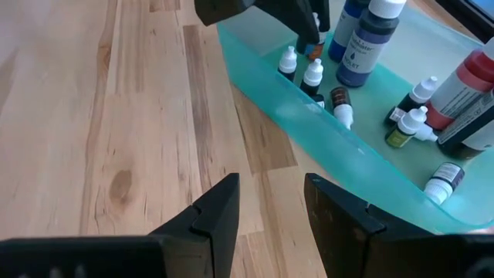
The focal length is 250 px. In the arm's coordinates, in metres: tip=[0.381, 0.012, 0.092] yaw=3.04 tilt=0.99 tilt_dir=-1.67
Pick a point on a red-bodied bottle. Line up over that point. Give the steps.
Red-bodied bottle: at (468, 82)
Going straight down, the gripper lands at: (264, 242)
Offset right in the image ≈ 0.173 m
Offset up in the image ≈ 0.114 m
Image right, in the arm's axes = (cos(yaw), sin(yaw)) = (cos(3.04), sin(3.04)) = (-0.995, 0.101)
Image up, in the arm's axes = (-sin(yaw), cos(yaw)) = (-0.101, -0.995)
Move = offset right * image right + offset up * image up = 0.173 * (-0.995, 0.101) + 0.114 * (-0.101, -0.995) = (-0.184, -0.096) m
Goal = tip + move = (0.381, 0.012) + (-0.184, -0.096) = (0.197, -0.084) m
Length of the move = sqrt((-0.184)^2 + (-0.096)^2) = 0.208 m
Already lined up (within 0.02 m)? 0.208 >= 0.02, so no
